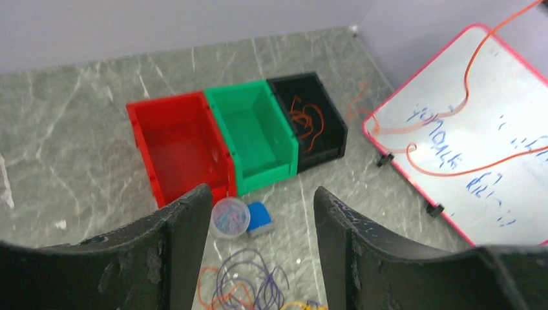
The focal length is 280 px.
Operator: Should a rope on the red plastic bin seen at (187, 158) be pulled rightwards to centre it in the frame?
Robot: Yes.
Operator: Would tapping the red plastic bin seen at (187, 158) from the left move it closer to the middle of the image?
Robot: Yes.
